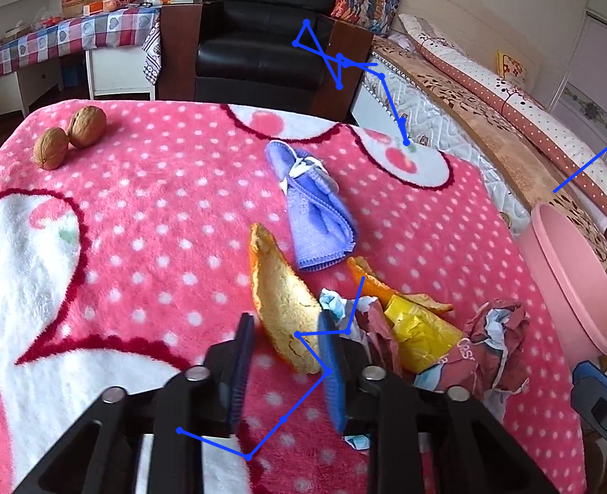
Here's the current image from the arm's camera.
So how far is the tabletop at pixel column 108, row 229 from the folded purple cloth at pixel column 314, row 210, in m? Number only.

0.123

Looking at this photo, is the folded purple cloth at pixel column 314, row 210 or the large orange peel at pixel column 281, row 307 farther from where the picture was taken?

folded purple cloth

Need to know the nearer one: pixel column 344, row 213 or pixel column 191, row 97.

pixel column 344, row 213

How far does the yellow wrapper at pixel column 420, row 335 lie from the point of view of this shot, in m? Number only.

0.119

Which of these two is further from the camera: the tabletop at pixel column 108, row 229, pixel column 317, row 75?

pixel column 317, row 75

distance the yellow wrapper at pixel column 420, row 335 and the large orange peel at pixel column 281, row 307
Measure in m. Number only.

0.066

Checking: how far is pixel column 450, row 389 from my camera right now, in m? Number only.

0.069

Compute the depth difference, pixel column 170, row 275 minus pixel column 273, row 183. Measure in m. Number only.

-0.062

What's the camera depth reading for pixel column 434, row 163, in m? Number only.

0.272

